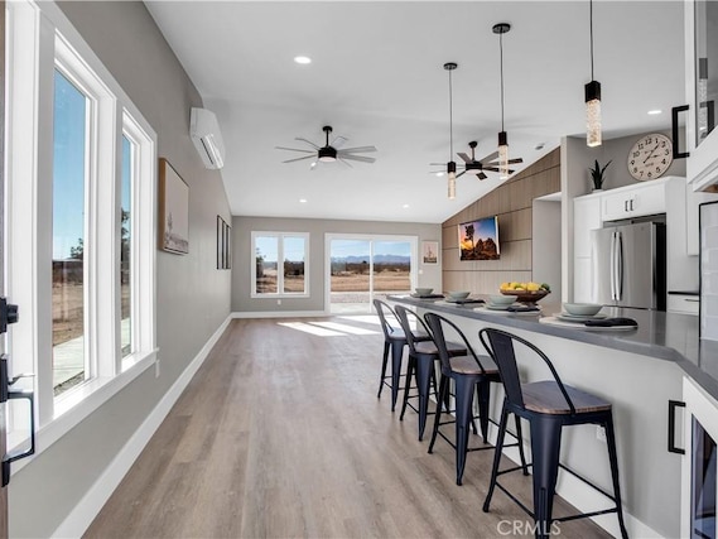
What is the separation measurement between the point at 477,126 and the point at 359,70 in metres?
2.37

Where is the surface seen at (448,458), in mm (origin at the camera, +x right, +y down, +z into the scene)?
(559, 1188, 2602)

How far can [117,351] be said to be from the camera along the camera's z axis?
7.60ft

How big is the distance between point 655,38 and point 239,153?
17.6 ft

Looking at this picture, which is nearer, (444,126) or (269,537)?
(269,537)

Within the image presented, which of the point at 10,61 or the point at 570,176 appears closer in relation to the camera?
the point at 10,61

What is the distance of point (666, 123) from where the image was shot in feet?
17.8

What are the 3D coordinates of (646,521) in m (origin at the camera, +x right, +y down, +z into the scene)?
(1.16, 1.02, 1.71)

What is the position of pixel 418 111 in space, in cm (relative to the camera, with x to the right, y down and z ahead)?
(75, -200, 524)

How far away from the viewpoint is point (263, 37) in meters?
3.45

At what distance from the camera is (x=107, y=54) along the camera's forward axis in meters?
2.15

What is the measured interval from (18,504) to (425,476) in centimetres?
188

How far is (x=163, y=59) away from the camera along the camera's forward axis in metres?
3.31

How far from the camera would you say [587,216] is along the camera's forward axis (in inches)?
232

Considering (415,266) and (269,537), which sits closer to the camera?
(269,537)

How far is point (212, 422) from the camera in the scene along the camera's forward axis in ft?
10.3

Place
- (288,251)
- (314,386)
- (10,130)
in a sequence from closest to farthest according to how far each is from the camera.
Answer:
(10,130) → (314,386) → (288,251)

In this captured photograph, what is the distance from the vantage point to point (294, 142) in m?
6.14

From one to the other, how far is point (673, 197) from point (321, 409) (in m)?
4.60

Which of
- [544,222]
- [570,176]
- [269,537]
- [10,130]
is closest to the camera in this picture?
[10,130]

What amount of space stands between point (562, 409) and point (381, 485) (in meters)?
1.09

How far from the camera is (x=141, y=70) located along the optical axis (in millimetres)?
2758

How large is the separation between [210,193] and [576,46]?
481cm
